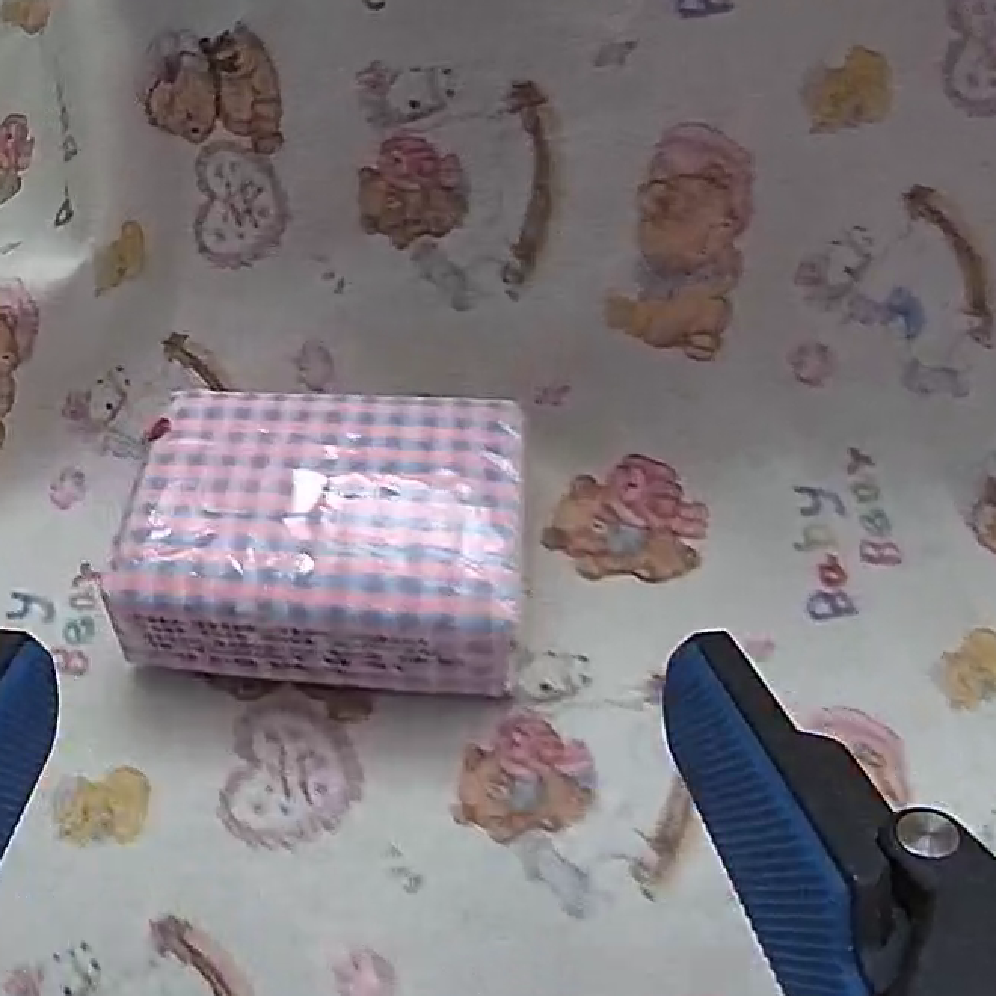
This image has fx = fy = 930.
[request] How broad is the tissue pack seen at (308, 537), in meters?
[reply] Approximately 0.07 m
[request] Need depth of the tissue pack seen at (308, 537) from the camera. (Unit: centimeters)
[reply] Approximately 16 cm
